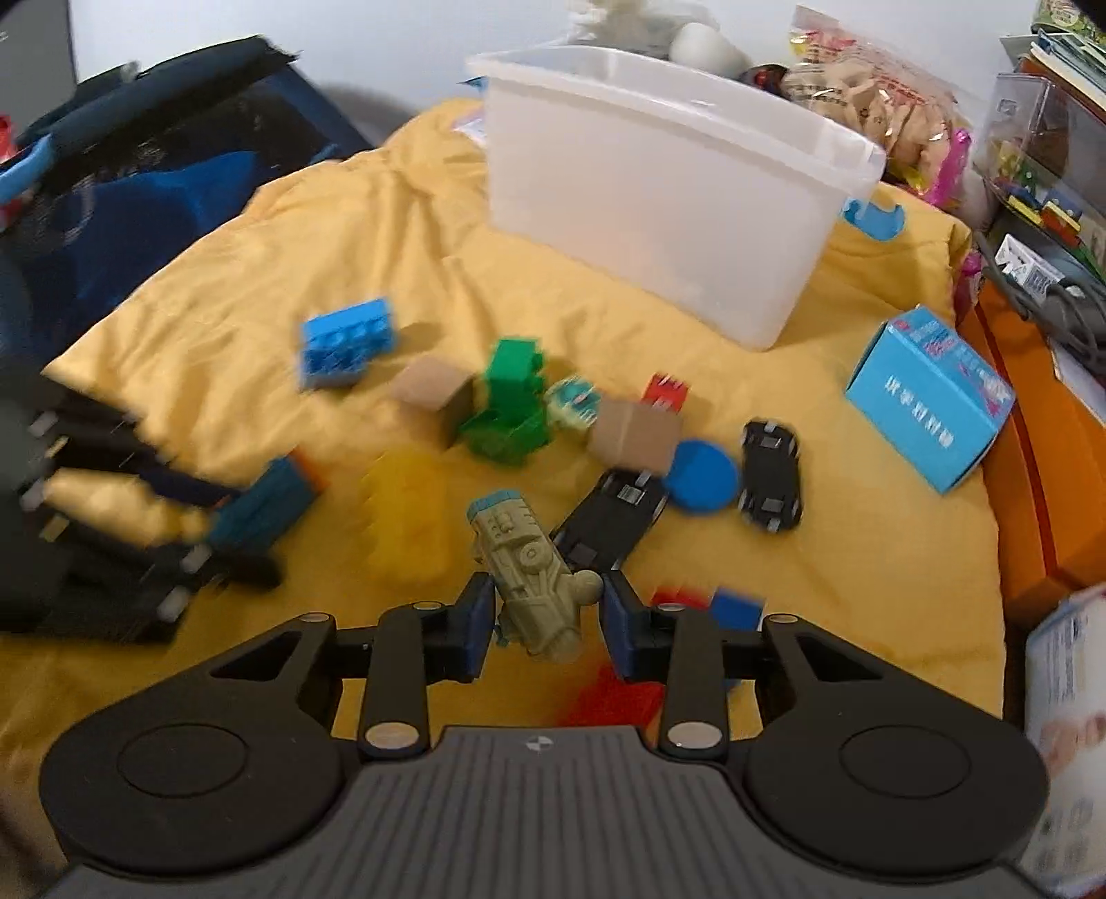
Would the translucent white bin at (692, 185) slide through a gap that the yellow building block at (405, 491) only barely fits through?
no
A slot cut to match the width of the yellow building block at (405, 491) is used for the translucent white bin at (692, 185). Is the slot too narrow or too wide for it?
too narrow
